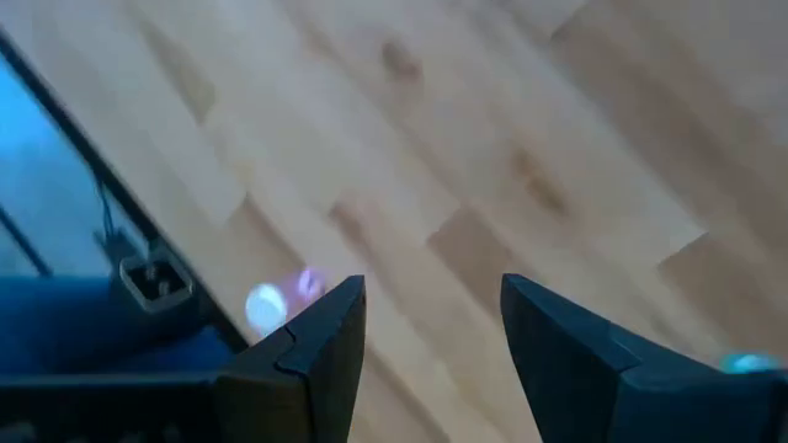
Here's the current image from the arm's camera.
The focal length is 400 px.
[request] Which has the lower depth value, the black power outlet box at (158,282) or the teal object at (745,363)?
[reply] the teal object
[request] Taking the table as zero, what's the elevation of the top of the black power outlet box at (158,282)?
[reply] 5.1 cm
